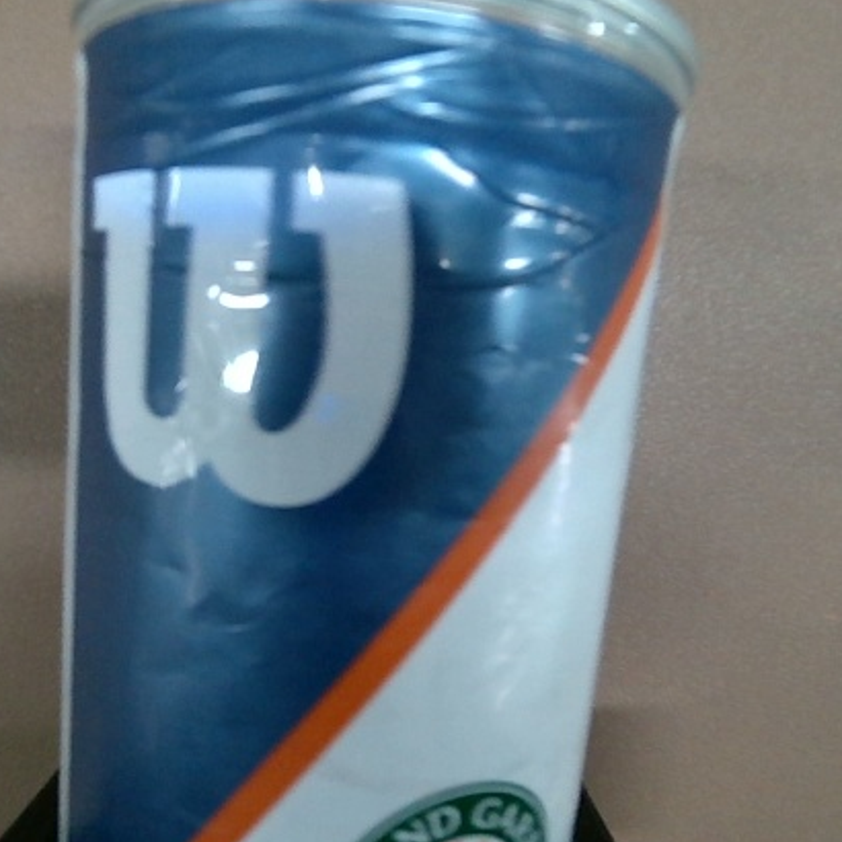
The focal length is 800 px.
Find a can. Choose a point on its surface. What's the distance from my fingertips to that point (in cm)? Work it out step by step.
Where the fingertips would meet: at (318, 781), depth ≈ 16.4 cm
Can: at (368, 222), depth ≈ 7.7 cm
Ahead = object depth - fingertip depth = 7.7 - 16.4 = -8.7 cm
Right of the fingertips ≈ 1.1 cm
Down from the fingertips ≈ -8.6 cm
Distance = √(ahead² + right² + down²) = √((-8.7)² + 1.1² + (-8.6)²) = 12.3 cm
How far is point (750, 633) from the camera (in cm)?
14.9
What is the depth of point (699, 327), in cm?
13.8
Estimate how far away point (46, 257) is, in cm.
13.2
